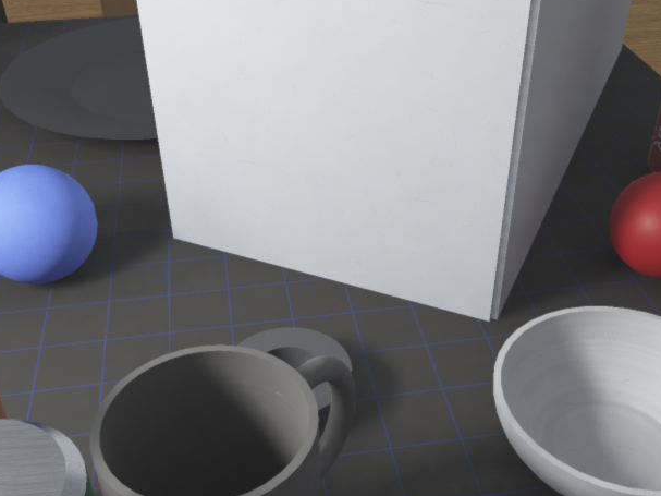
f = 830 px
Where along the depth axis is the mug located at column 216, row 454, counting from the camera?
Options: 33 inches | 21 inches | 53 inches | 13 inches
13 inches
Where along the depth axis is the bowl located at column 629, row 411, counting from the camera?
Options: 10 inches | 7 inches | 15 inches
15 inches
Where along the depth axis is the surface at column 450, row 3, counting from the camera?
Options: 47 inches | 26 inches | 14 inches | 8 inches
14 inches
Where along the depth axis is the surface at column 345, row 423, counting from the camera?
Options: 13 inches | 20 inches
13 inches
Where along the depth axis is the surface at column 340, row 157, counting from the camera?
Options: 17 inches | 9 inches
17 inches
